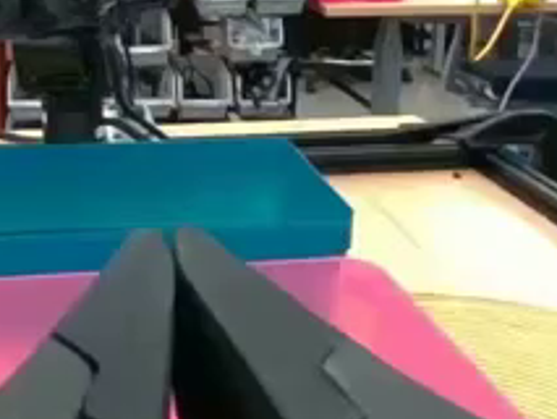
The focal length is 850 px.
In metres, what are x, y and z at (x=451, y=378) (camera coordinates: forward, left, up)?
(0.378, -0.066, -0.067)

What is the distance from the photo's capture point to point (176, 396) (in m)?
0.094

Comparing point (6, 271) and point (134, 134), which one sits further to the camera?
point (134, 134)

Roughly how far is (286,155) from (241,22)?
1682 mm

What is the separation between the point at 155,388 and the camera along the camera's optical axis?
0.067 metres

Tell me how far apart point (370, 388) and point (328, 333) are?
1.1 centimetres

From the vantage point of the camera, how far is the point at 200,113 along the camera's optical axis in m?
2.280

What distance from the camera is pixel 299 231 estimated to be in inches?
19.79

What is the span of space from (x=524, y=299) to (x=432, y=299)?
2.22 inches

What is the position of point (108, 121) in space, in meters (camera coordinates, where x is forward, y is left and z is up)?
(0.750, 0.152, 0.078)

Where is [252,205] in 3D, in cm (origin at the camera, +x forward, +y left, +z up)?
(66.8, 2.3, 0.4)

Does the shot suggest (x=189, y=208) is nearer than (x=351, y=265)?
No

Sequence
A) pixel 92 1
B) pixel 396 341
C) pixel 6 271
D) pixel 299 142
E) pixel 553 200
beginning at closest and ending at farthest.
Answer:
pixel 396 341 → pixel 6 271 → pixel 92 1 → pixel 553 200 → pixel 299 142

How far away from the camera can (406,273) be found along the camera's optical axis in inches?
23.98

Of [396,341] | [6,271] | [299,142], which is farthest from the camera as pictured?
[299,142]

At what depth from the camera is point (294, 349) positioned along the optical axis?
2.99 inches

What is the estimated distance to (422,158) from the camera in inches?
32.11

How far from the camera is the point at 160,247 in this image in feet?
0.330

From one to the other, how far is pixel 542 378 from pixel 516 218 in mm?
236

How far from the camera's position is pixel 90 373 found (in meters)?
0.068

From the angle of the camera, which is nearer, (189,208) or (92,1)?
(92,1)

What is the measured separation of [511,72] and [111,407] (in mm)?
3050

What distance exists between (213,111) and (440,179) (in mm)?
1554
